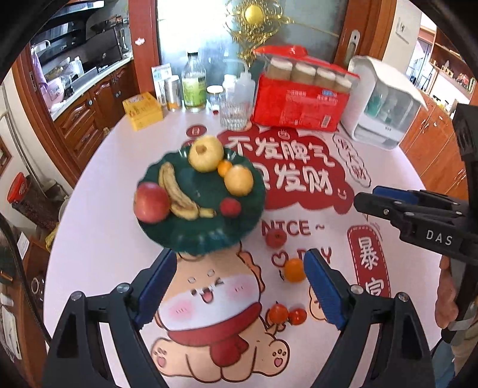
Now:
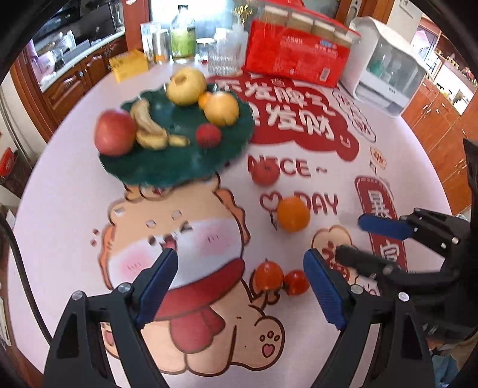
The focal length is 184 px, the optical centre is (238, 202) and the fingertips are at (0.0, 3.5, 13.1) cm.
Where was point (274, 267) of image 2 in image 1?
[282, 307]
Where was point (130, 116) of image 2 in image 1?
[161, 187]
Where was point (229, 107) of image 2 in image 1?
[245, 181]
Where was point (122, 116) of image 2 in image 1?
[157, 191]
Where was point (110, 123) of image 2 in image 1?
[148, 199]
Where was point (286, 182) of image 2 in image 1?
[291, 242]
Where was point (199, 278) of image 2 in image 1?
[230, 316]
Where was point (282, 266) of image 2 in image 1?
[287, 306]
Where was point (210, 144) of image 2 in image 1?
[233, 216]
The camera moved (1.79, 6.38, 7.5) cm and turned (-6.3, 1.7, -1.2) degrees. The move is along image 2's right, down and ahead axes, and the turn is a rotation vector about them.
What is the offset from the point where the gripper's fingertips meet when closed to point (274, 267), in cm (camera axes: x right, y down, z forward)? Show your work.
Match in image 1: (282, 307)
Lens distortion: too large to triangulate
Depth: about 16.7 cm
Right of the camera: about 3.5 cm
Down from the camera: about 6.3 cm
Offset = (right, down, depth) - fingertips = (3.5, 6.3, 16.7) - (0.0, 3.5, 13.1) = (3.5, 2.8, 3.6) cm
Between the fingers? no
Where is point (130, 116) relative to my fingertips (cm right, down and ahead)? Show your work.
Match in image 1: (161, 187)
Lens distortion: too large to triangulate
Depth: about 19.3 cm
Right of the camera: about -14.3 cm
Down from the camera: about -11.4 cm
Offset = (right, down, depth) - fingertips = (-14.3, -11.4, 19.3) - (0.0, 3.5, 13.1) = (-14.3, -14.9, 6.2) cm
Between the fingers? no
